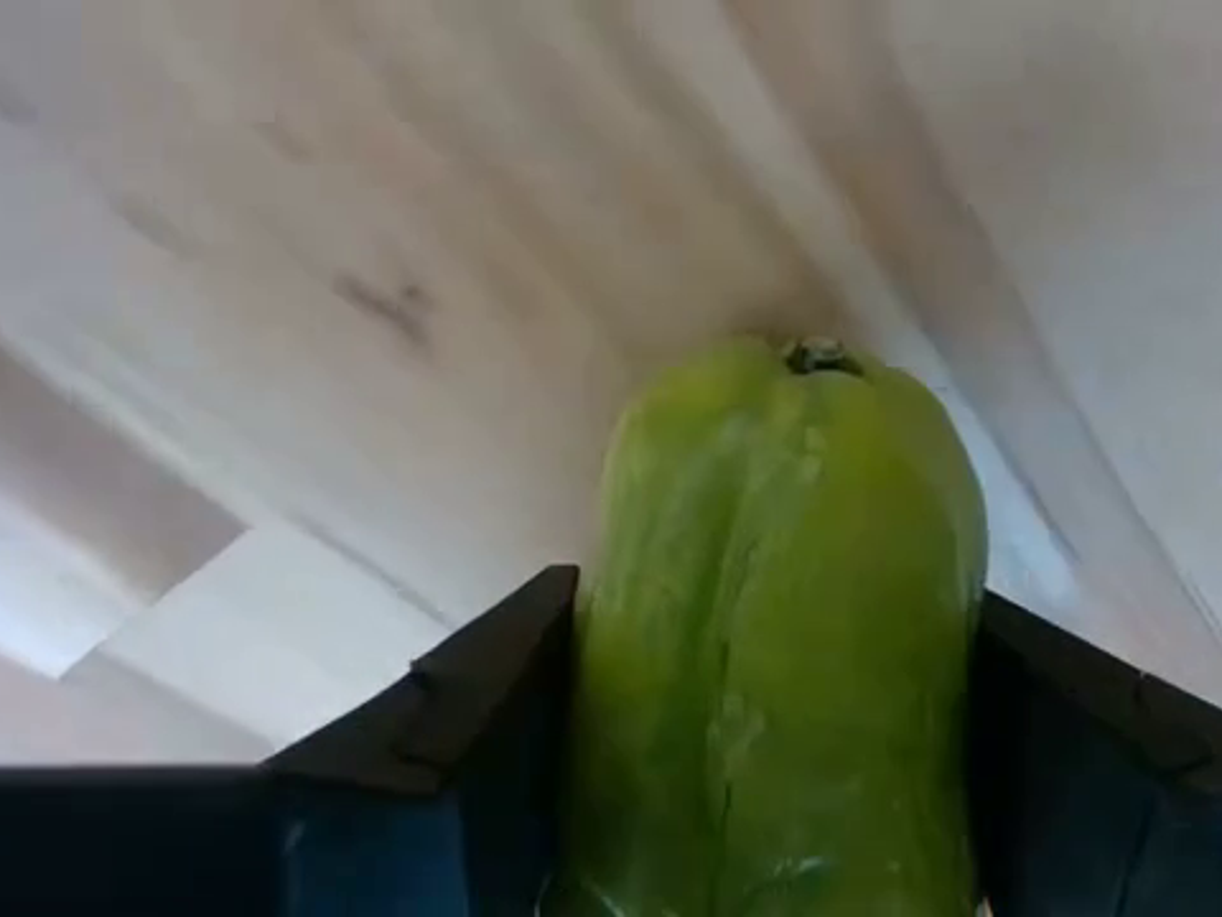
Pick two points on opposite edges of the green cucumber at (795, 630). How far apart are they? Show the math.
Real size ≈ 4.1 cm
Edge pixels: (574, 623), (974, 636)
Size in pixels = √((974 - 574)² + (636 - 623)²) = 400 px
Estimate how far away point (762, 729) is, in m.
0.08
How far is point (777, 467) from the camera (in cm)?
8.0
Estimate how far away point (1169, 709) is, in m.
0.07
